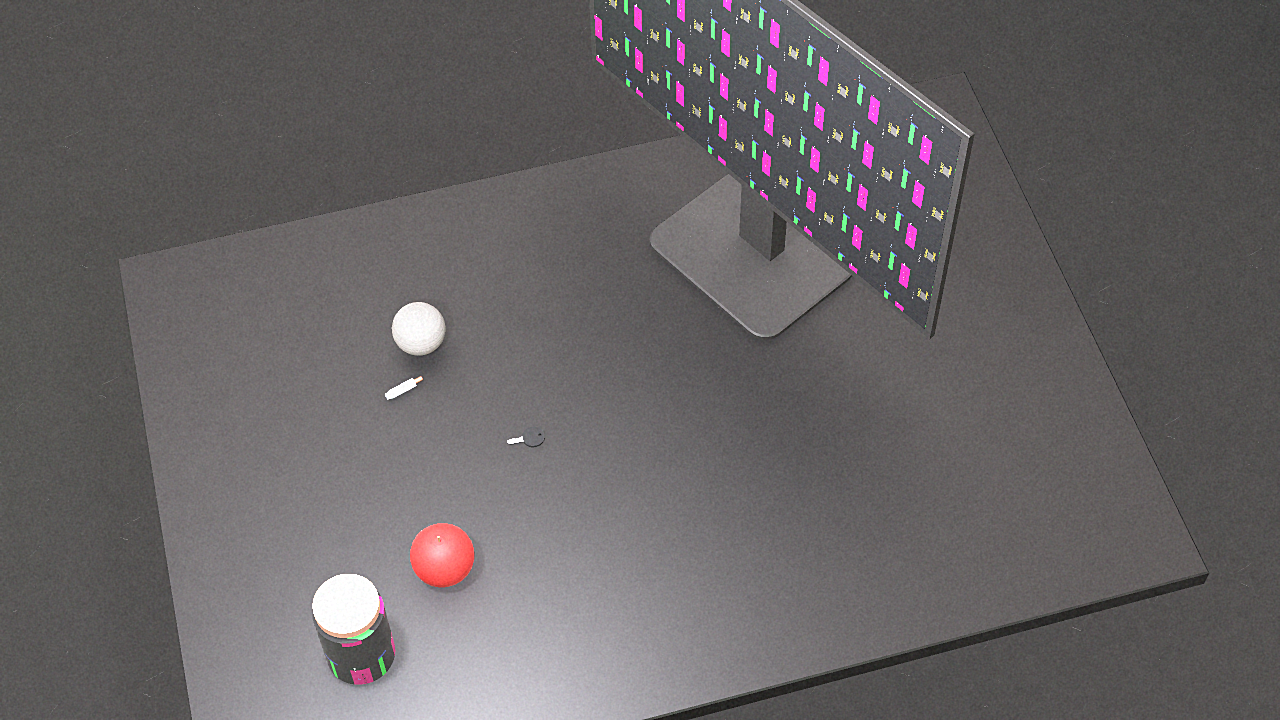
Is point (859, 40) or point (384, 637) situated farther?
point (859, 40)

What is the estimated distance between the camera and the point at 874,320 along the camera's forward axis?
2393mm

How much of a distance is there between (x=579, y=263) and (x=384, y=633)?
581 millimetres

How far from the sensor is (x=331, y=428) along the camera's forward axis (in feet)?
7.606

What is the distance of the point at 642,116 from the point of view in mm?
3734

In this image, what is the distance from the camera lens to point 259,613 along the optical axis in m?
2.186

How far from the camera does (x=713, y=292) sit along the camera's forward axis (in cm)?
240.7

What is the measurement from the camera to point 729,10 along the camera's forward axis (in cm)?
213.2

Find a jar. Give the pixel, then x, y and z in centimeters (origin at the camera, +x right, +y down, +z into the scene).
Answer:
(353, 629), at (-29.6, 27.9, 203.2)

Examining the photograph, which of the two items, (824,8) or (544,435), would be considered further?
(824,8)

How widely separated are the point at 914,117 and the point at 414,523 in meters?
0.736

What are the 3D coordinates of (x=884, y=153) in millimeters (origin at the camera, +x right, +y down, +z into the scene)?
(257, -217, 2063)

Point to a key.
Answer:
[530, 437]

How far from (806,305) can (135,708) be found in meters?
1.353

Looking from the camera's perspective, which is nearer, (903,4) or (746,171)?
(746,171)

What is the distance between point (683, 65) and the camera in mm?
2284

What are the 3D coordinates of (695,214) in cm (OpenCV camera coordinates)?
(7.0, -18.3, 247.4)

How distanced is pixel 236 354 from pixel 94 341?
46.68 inches

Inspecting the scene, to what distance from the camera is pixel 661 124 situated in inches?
146.54
